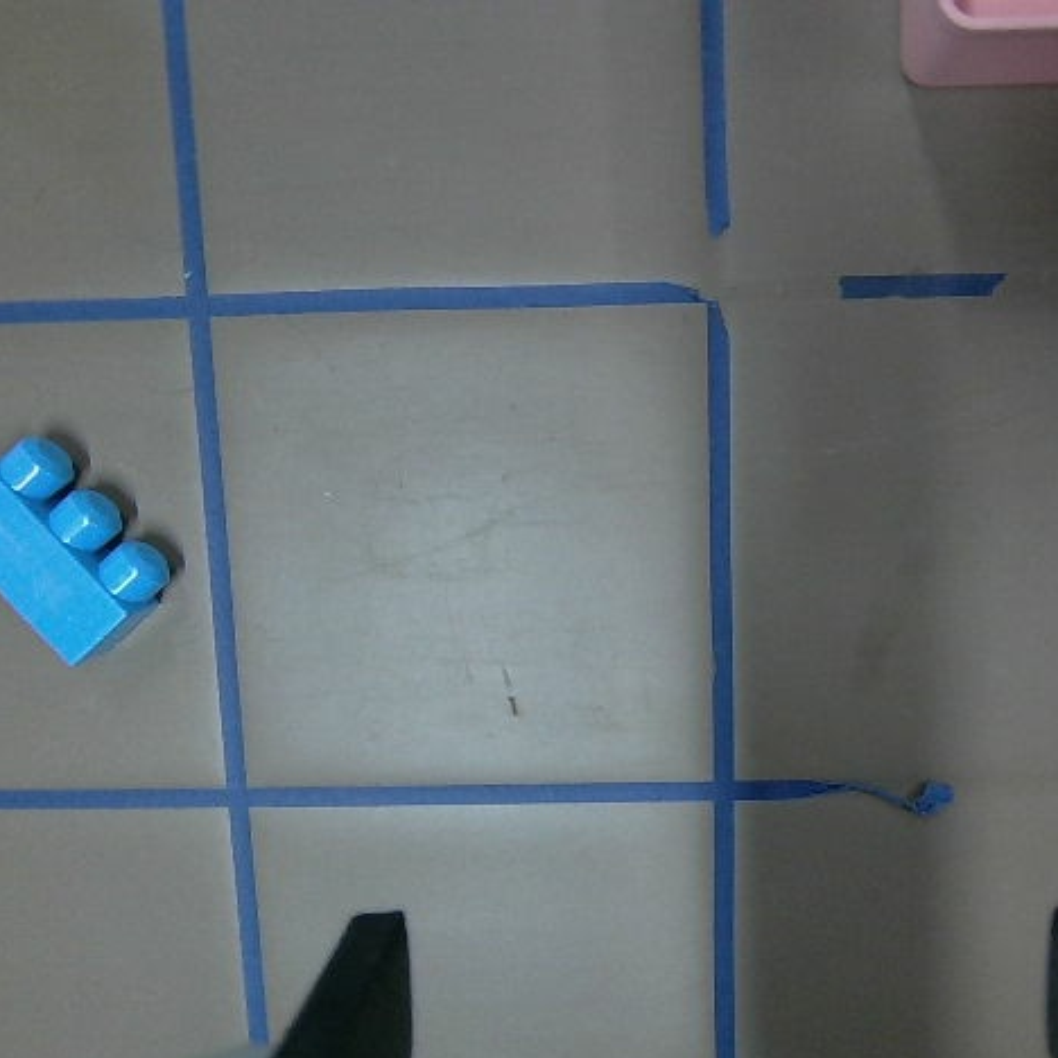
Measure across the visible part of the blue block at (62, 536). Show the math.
Actual size ≈ 6.3 cm
Edge pixels: (2, 596), (102, 498)
Size in the image = √((102 - 2)² + (596 - 498)²) = 140 px
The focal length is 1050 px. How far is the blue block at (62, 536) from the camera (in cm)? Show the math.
Distance from the camera = focal length × actual size / size in the image = 1050 × 6.3 / 140 = 47.2 cm
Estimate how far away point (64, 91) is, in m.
0.471
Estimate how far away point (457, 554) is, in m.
0.499
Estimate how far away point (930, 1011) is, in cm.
52.7
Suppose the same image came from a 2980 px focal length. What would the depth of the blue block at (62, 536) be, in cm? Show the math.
Distance from the camera = focal length × actual size / size in the image = 2980 × 6.3 / 140 = 134.1 cm
